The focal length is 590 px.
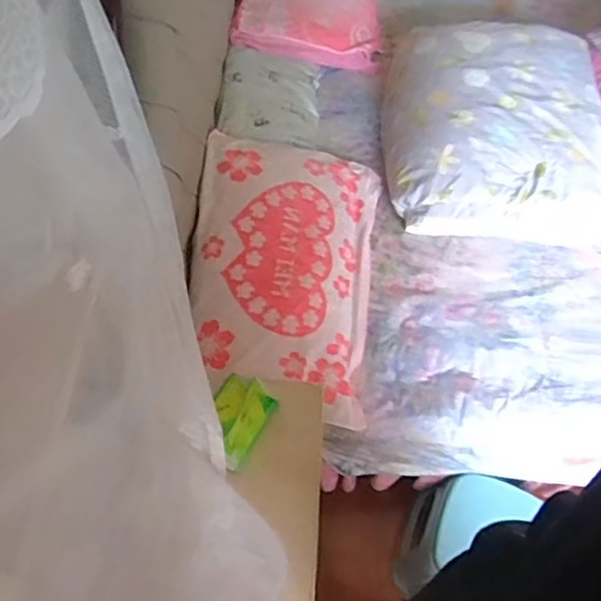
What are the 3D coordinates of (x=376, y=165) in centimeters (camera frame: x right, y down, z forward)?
(21.5, -38.2, 162.9)

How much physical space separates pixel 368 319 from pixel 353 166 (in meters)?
0.439

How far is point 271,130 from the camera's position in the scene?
159.3cm

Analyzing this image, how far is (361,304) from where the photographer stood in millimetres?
1424

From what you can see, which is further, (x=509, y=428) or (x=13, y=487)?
(x=509, y=428)

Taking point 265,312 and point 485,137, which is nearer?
point 265,312

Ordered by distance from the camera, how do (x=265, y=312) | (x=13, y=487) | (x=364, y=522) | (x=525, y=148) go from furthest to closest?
(x=364, y=522) > (x=525, y=148) > (x=265, y=312) > (x=13, y=487)

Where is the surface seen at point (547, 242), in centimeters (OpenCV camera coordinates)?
(63.0, -15.2, 150.7)

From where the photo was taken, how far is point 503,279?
1.476m

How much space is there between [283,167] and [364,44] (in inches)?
25.08

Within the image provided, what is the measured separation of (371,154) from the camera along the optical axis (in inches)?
64.58

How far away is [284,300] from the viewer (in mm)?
1280

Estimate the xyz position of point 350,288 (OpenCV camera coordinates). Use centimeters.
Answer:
(12.0, -3.3, 140.7)

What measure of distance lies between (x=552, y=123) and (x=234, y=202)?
2.709ft

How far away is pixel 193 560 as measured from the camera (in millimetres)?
580

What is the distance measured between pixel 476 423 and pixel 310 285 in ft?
1.523

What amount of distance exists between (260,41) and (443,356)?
1.072m

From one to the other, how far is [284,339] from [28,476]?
0.775 m

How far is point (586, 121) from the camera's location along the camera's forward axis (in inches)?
58.51

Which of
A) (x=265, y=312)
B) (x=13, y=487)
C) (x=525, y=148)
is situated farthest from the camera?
(x=525, y=148)

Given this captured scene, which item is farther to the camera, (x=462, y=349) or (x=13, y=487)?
(x=462, y=349)

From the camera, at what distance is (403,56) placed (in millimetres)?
1622

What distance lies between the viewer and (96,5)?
0.366 metres
